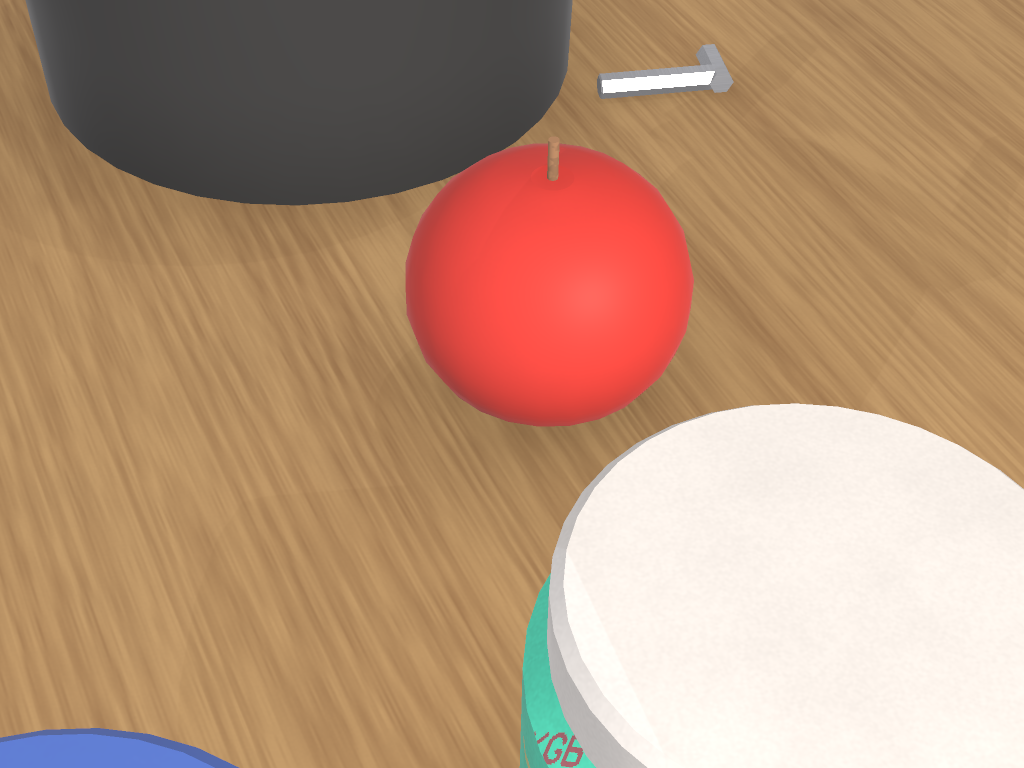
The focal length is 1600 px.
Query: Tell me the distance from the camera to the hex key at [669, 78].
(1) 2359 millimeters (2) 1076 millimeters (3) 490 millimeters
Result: 3
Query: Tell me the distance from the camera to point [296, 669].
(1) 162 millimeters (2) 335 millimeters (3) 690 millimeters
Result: 2
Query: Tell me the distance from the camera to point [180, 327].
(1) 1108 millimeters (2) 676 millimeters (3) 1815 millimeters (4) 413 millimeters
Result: 4
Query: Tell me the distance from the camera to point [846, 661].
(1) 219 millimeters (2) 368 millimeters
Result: 1
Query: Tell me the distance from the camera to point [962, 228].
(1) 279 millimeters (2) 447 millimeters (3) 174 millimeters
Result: 2
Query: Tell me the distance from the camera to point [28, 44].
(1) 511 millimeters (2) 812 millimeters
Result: 1
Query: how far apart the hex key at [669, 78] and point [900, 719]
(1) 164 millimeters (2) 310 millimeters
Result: 2
